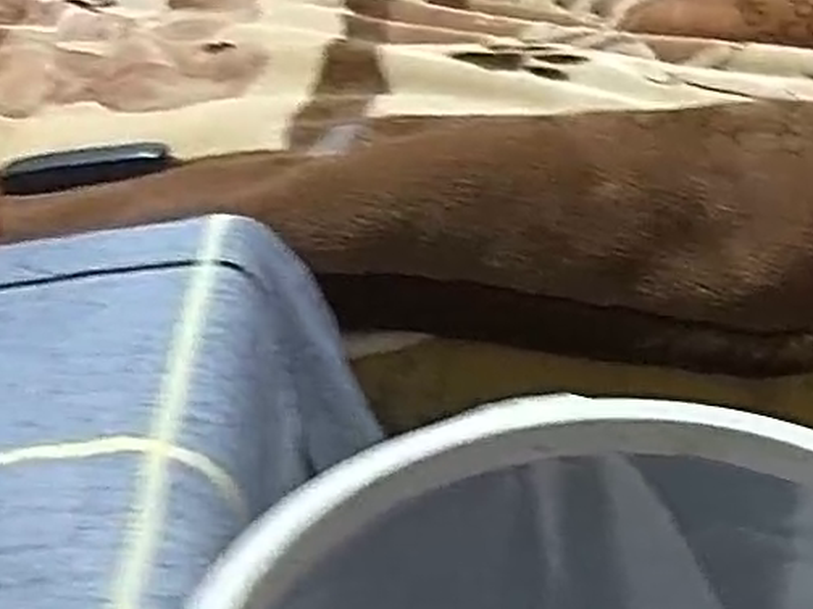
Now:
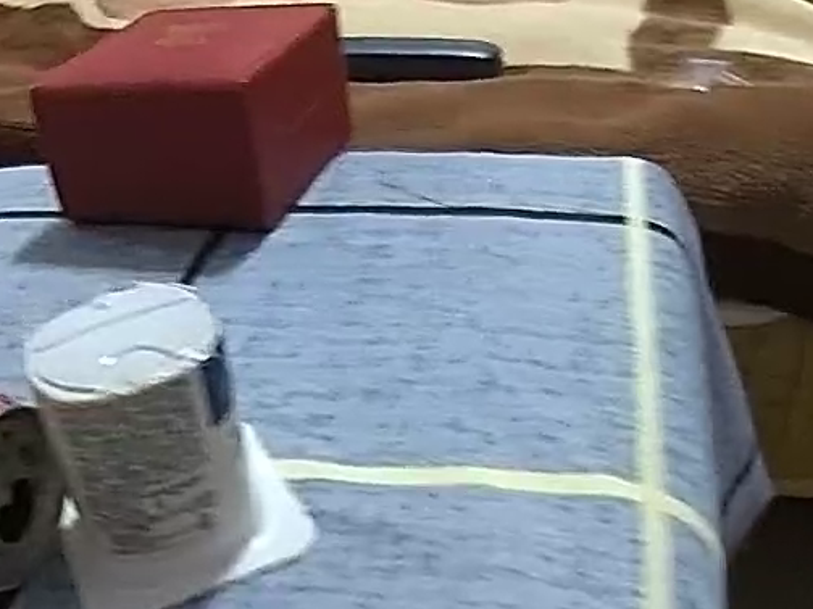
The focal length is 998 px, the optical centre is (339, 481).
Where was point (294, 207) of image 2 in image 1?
out of view
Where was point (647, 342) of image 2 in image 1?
[188, 346]
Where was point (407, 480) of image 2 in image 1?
out of view
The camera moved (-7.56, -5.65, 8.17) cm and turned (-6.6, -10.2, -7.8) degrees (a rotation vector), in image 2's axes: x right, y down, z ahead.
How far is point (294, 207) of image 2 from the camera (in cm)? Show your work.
In image 1: out of view, so can't triangulate
Depth by eye ≈ 38.9 cm
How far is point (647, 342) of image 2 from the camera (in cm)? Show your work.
In image 1: (188, 346)
Lens distortion: too large to triangulate
Depth by eye ≈ 29.6 cm
